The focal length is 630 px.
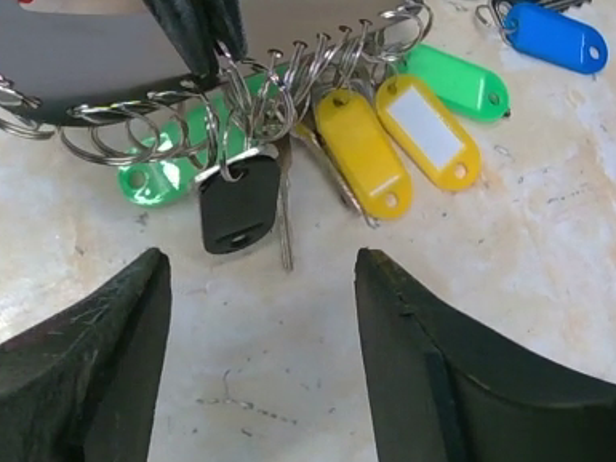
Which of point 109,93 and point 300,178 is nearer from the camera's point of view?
point 109,93

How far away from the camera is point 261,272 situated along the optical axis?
0.207m

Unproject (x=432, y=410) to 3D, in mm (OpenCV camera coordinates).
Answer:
(16, 23, 83)

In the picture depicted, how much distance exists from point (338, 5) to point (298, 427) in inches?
5.17

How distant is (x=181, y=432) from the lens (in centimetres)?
19.3

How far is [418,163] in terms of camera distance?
0.228 m

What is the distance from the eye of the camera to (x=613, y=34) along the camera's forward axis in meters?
0.266

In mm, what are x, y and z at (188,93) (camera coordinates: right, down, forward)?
(-27, -31, 140)

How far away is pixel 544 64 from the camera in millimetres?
253

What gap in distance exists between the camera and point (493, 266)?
231 millimetres

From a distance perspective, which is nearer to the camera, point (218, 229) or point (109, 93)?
point (109, 93)

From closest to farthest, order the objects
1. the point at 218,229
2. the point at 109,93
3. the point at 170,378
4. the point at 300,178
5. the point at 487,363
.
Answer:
the point at 487,363 → the point at 109,93 → the point at 218,229 → the point at 170,378 → the point at 300,178

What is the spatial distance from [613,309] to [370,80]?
12.6 cm

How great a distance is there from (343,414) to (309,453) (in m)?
0.016

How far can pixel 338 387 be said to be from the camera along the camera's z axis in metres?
0.208

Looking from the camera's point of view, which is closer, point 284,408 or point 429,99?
point 284,408

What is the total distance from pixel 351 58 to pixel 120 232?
90 millimetres

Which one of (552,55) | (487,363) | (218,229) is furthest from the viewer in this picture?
(552,55)

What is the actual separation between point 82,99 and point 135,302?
48mm

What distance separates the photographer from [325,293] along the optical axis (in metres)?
0.212

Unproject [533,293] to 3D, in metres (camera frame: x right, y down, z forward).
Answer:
(0.082, 0.022, 0.233)

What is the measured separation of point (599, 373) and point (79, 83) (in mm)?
204

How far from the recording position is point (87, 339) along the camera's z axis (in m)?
0.089
